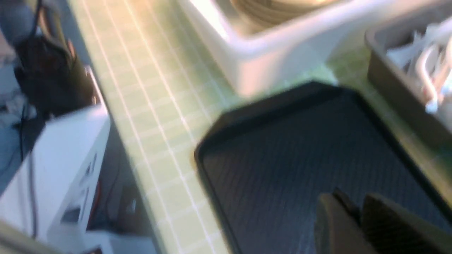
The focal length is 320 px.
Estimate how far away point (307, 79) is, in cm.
57.8
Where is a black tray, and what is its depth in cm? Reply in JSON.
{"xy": [282, 151], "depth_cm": 50.5}
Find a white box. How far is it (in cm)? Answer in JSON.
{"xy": [261, 60], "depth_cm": 47.5}
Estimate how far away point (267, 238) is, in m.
0.438
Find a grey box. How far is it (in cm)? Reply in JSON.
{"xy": [395, 84], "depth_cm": 49.8}
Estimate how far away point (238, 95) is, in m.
0.559
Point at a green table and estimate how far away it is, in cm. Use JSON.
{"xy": [148, 102], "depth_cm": 55.0}
